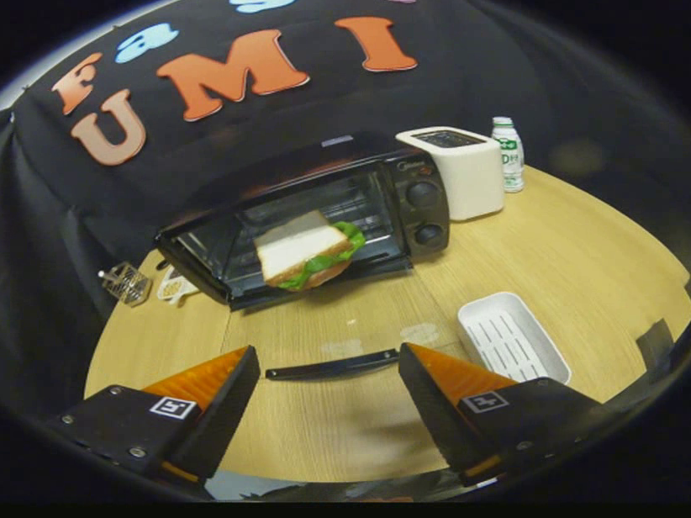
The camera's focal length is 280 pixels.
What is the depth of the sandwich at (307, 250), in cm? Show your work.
Actual size ≈ 12.5 cm
Endpoints: (262, 272), (357, 228)
Size in pixels = sqrt((357 - 262)^2 + (272 - 228)^2) = 105 px
Depth = focal length * actual size / size in pixels = 280 * 12.5 / 105 = 33.3 cm
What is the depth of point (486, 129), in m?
0.65
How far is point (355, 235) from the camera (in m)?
0.32
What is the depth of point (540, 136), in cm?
62.8
